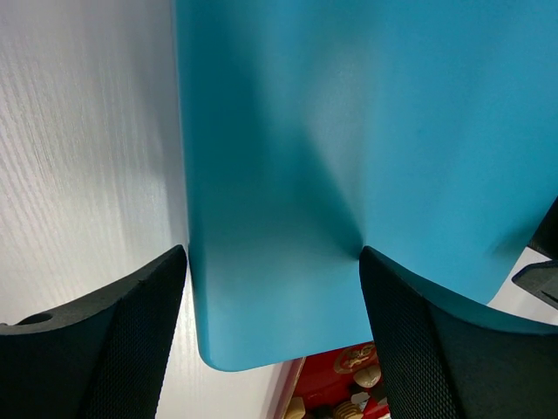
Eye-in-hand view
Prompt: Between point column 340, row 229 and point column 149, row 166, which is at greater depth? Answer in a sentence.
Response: Between point column 340, row 229 and point column 149, row 166, the one lying at greater depth is point column 149, row 166.

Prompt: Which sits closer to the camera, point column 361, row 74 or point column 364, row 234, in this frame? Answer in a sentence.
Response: Between point column 361, row 74 and point column 364, row 234, the one closer to the camera is point column 361, row 74.

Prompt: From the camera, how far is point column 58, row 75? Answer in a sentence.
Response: Point column 58, row 75 is at a depth of 13.2 cm.

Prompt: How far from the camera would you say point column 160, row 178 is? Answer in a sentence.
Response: Point column 160, row 178 has a depth from the camera of 17.0 cm.

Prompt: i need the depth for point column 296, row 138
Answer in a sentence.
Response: The camera sees point column 296, row 138 at a depth of 11.0 cm.

